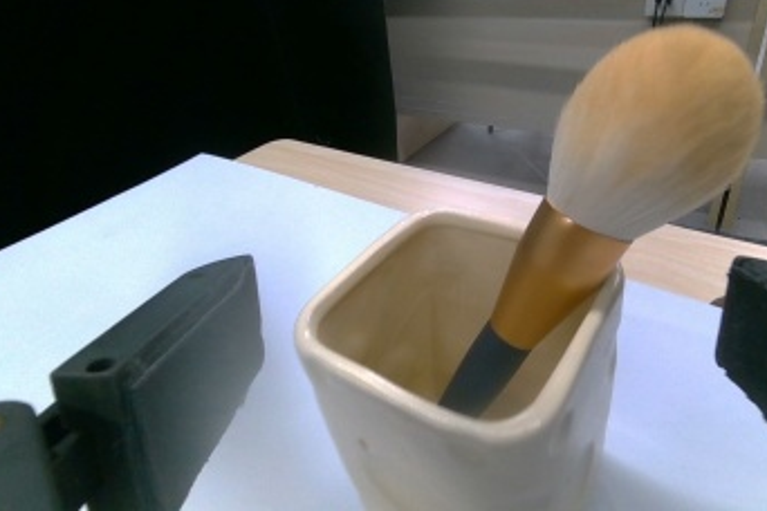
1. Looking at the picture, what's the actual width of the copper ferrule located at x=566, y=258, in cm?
approx. 2.3 centimeters
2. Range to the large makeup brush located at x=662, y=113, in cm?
approx. 10.9 centimeters
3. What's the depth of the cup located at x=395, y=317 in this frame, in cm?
approx. 18.6 centimeters
